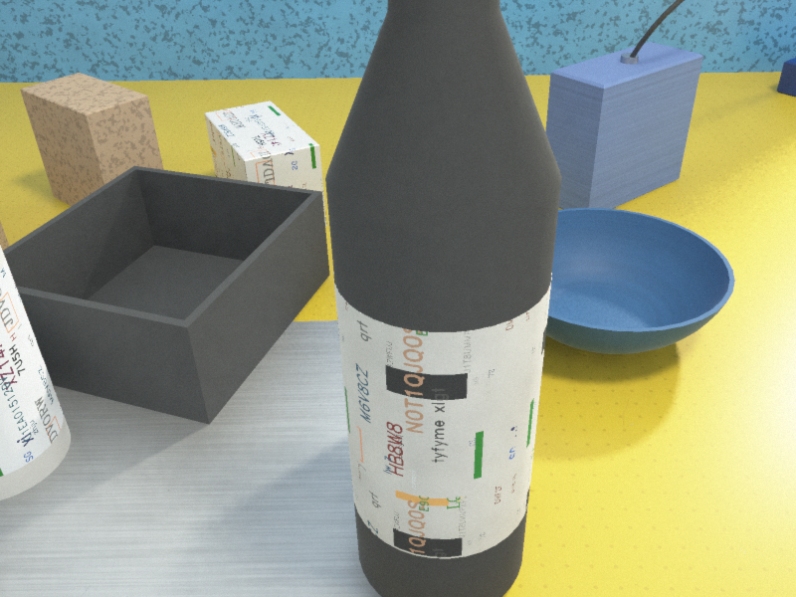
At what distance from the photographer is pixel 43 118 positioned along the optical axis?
2.008 feet

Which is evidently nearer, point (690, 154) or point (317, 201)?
point (317, 201)

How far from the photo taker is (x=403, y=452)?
264mm

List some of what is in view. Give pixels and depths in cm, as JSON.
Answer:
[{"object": "bowl", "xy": [632, 282], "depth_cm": 51.7}, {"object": "bin", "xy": [169, 272], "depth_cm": 54.8}]

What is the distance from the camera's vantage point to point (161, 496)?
374mm

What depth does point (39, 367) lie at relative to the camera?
374 millimetres

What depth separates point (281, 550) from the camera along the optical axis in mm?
345

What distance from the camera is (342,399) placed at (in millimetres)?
431

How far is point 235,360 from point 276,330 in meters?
0.049

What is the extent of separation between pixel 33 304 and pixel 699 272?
40.6 centimetres

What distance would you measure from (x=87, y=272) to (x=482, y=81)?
0.394 metres

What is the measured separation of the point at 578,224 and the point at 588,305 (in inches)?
2.59

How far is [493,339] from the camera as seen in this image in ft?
0.772

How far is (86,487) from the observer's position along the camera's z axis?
38.0cm

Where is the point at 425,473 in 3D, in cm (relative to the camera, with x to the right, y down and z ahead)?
(1.0, 6.2, 26.6)

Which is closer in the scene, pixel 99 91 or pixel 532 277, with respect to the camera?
pixel 532 277

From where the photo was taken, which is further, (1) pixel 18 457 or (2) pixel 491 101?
(1) pixel 18 457

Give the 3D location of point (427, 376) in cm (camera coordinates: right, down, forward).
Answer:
(0.9, 2.5, 24.1)
